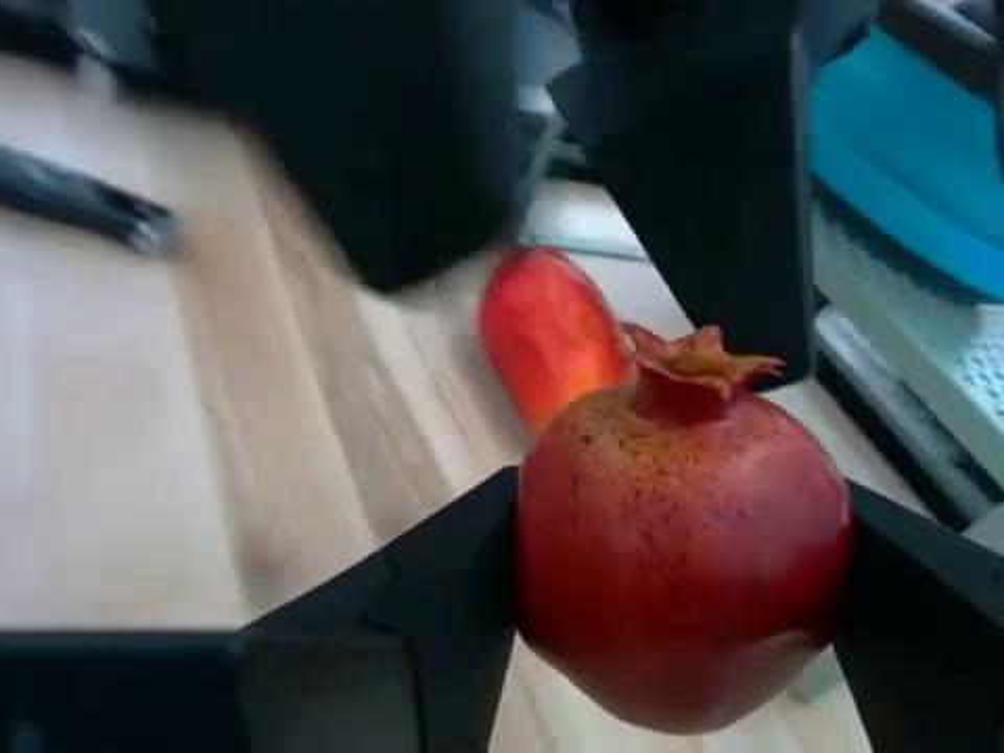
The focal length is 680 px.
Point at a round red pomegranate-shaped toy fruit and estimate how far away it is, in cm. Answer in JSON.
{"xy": [680, 549], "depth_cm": 7.5}
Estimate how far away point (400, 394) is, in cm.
28.5
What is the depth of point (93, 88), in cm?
32.0
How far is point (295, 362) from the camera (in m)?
0.27
